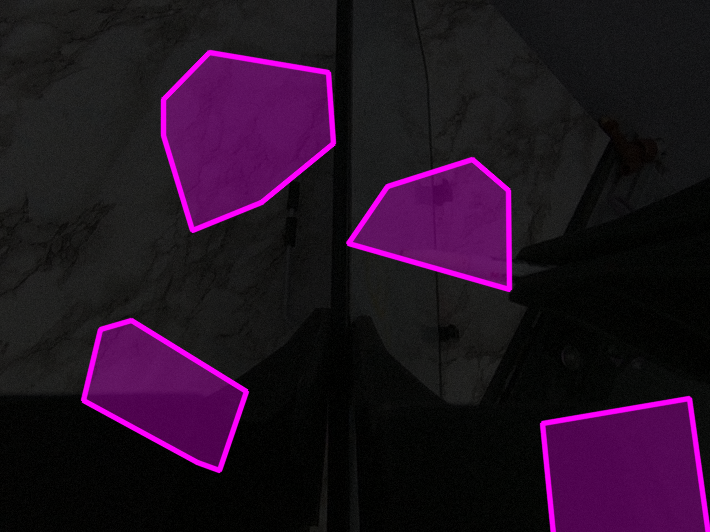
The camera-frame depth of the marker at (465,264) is seven inches.
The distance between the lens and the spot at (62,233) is thirteen inches.
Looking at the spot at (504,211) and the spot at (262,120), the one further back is the spot at (504,211).
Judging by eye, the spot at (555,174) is twenty-three inches from the camera.
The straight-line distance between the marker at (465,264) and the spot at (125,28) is fifteen inches.
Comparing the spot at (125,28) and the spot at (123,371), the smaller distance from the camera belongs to the spot at (123,371).
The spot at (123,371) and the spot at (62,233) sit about four inches from each other.
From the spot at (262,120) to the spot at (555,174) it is fifteen inches.
